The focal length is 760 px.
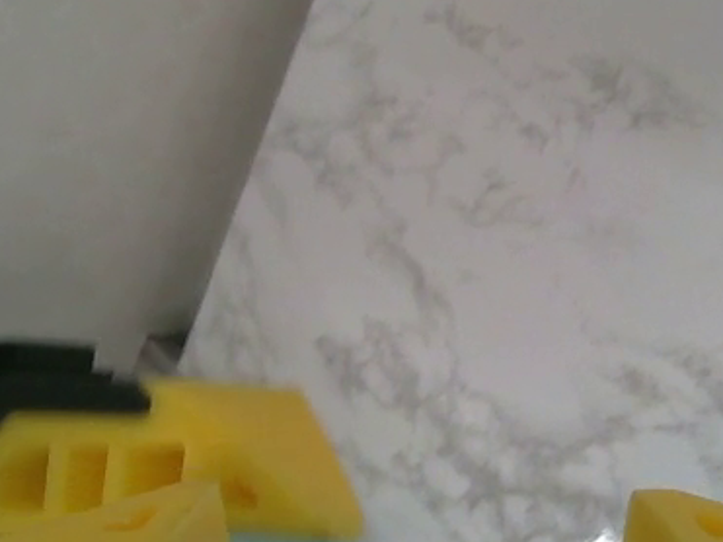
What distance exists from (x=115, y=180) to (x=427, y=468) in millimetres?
380

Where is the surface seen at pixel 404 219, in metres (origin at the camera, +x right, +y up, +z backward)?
(0.032, 0.038, -0.552)

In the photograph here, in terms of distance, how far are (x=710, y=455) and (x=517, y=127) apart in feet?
0.754

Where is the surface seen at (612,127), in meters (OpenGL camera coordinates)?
(0.149, 0.085, -0.437)

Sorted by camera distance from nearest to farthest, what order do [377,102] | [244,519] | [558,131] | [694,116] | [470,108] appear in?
[244,519]
[694,116]
[558,131]
[470,108]
[377,102]

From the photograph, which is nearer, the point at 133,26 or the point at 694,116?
the point at 694,116

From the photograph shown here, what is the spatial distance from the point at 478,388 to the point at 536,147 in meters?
0.159

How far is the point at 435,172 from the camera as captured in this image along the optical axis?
0.536 m

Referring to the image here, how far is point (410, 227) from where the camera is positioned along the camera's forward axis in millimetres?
548

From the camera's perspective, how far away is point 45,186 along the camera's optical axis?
2.136 feet

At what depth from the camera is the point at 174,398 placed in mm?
126

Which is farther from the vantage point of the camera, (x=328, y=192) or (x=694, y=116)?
(x=328, y=192)

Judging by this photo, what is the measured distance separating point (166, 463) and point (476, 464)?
1.252ft

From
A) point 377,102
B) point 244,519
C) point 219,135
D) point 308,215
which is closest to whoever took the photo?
point 244,519

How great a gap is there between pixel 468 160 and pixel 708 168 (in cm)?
16.8

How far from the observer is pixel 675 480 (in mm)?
391

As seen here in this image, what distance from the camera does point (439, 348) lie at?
20.29 inches

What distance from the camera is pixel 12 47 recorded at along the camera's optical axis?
1.935 feet

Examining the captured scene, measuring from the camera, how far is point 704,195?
15.51 inches

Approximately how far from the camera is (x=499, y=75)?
0.503 meters

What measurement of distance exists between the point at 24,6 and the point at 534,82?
1.275 feet

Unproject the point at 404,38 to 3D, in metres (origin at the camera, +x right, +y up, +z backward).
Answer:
(0.033, 0.179, -0.574)

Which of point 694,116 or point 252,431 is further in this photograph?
point 694,116
